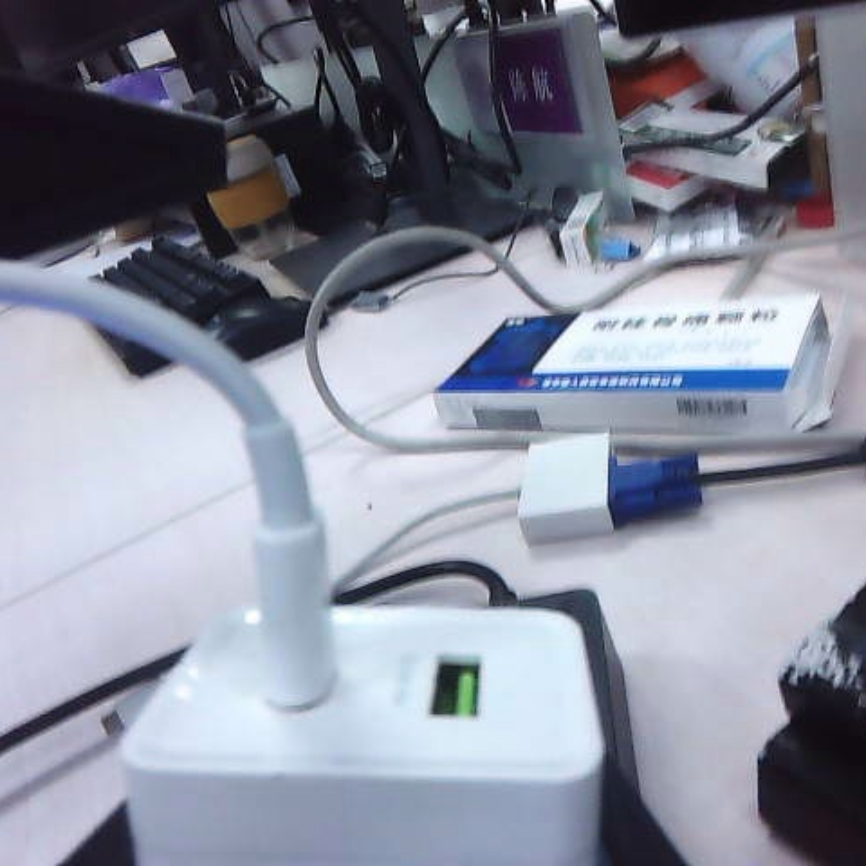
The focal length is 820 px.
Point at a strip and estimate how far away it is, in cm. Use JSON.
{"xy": [601, 632], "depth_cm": 25.3}
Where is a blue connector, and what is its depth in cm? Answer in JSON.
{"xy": [655, 484], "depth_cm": 34.0}
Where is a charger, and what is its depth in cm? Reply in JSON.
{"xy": [370, 747], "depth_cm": 7.3}
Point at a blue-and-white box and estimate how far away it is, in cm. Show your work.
Position in the image: (639, 361)
Edges: (445, 380), (838, 360)
Span in pixels = √((838 − 445)² + (380 − 360)²) = 394 px
True span ≈ 20.4 cm
Depth = focal length × true span / span in pixels = 820 × 20.4 / 394 = 42.5 cm
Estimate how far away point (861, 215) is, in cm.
47.9
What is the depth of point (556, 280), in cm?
62.5
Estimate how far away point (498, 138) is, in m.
0.79
